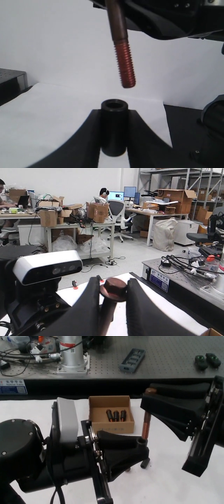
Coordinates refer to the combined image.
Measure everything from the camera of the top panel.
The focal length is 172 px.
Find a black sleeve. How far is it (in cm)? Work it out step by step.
Location: (113, 131)
Edges: (113, 156), (114, 99)
Size in pixels = √((114 - 113)² + (156 - 99)²) = 57 px
Actual size ≈ 3.6 cm
Distance from the camera = focal length · actual size / size in pixels = 172 · 3.6 / 57 = 10.9 cm
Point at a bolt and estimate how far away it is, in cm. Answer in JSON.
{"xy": [123, 55], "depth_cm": 10.7}
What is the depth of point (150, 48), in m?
0.652
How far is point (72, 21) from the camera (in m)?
0.670
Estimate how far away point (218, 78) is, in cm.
65.0
